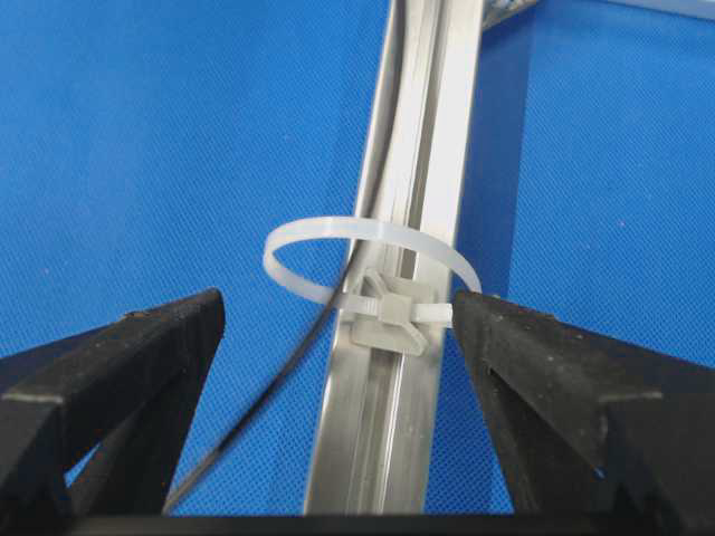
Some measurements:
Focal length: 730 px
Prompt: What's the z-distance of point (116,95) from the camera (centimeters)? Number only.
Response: 24.0

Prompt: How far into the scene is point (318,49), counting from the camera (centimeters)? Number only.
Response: 25.1

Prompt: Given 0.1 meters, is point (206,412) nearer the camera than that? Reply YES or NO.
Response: NO.

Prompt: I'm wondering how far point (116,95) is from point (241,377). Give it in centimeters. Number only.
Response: 10.6

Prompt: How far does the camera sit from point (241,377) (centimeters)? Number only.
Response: 20.6

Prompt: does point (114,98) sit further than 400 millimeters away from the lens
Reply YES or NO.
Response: NO.

